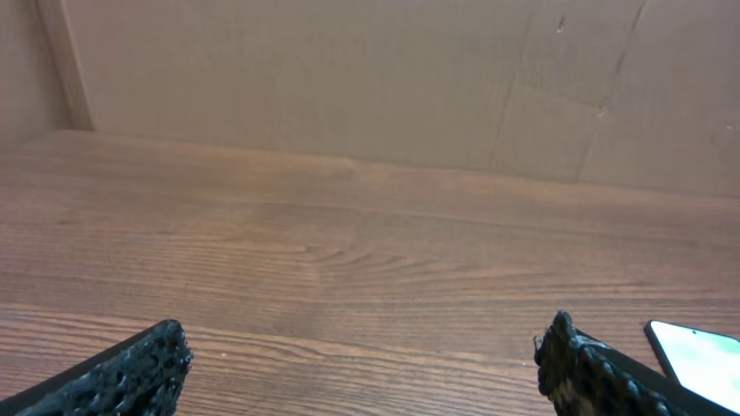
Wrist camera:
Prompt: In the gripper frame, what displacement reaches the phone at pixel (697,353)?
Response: 10.7 inches right, then 6.7 inches down, then 6.1 inches forward

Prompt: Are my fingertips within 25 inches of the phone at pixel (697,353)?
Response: Yes

